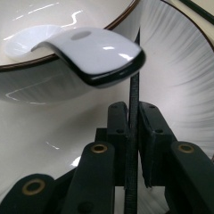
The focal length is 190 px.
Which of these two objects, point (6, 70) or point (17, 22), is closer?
point (6, 70)

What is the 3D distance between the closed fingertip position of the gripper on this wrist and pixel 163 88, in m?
0.042

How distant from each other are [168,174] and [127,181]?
17mm

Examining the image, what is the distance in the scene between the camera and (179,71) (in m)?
0.136

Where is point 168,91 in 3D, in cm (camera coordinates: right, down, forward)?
(4.3, -1.1, 13.5)

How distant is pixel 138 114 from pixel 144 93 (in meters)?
0.047

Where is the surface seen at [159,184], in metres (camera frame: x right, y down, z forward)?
(0.021, 0.031, 0.078)

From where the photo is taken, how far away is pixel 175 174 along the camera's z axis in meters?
0.063

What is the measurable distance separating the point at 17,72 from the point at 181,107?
99 millimetres

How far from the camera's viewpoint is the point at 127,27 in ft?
0.277

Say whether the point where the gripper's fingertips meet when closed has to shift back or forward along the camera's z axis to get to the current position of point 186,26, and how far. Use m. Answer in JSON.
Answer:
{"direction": "forward", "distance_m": 0.021}

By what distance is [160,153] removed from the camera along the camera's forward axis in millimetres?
75

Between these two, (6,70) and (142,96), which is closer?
(6,70)

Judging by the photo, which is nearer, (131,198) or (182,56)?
(131,198)

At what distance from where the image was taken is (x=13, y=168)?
121 millimetres

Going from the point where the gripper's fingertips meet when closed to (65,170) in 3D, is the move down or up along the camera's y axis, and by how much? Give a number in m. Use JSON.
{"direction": "down", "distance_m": 0.031}

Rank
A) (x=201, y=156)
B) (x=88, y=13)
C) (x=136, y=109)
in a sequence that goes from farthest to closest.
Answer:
(x=88, y=13) > (x=136, y=109) > (x=201, y=156)

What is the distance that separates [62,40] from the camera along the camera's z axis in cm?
5.8

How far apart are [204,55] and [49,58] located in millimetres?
101

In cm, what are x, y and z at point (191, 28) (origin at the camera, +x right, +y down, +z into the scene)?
(5.8, -5.4, 13.1)

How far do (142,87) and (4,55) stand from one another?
3.73 inches

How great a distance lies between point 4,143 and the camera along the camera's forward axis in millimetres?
129

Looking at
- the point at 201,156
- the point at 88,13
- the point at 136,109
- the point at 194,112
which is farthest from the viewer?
the point at 88,13

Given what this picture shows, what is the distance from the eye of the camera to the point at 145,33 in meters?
0.156

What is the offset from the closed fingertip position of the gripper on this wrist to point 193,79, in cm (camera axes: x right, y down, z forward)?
(4.6, -2.6, 1.4)

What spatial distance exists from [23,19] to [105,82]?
0.402ft

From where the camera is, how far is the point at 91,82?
0.044 meters
